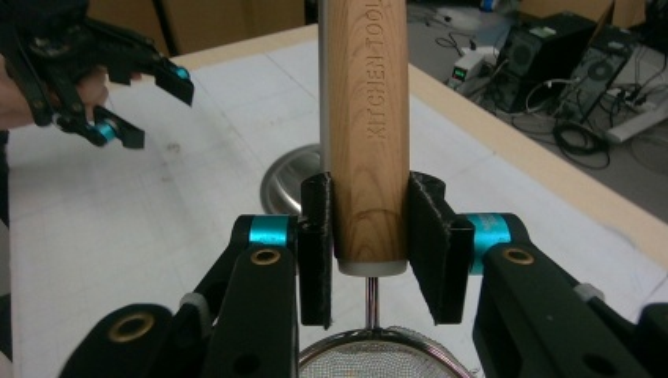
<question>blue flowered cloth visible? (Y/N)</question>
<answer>N</answer>
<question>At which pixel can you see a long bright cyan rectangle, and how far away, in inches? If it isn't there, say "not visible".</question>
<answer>not visible</answer>
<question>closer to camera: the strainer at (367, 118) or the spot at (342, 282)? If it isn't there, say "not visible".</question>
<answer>the strainer at (367, 118)</answer>
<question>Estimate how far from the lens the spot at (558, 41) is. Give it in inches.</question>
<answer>about 56.1 inches</answer>
